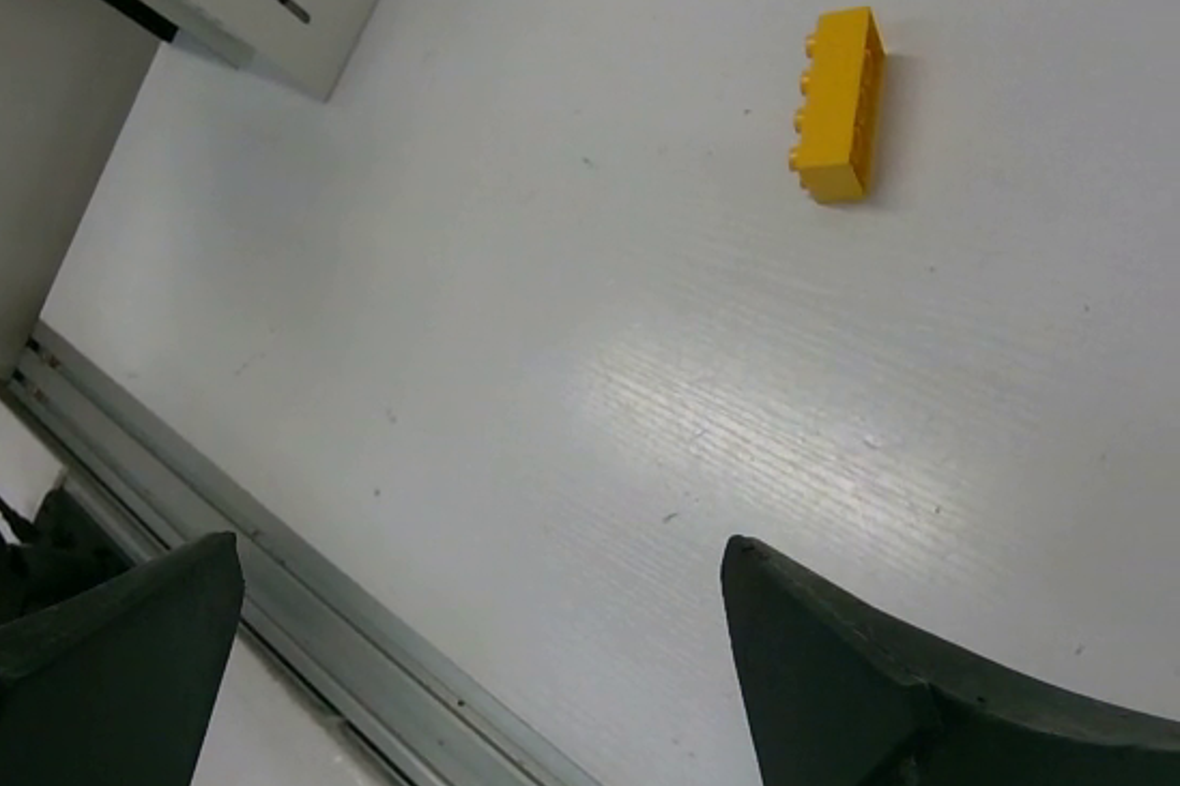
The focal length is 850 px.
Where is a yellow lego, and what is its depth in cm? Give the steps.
Position in the image: (839, 119)
Endpoints: (826, 203), (848, 9)
Span in the image = √((848 - 826)² + (203 - 9)²) = 195 px
Actual span ≈ 7.1 cm
Distance = focal length × actual span / span in the image = 850 × 7.1 / 195 = 30.9 cm
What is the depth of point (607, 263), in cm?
38.7
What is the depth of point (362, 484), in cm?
44.3
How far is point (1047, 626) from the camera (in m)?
0.269
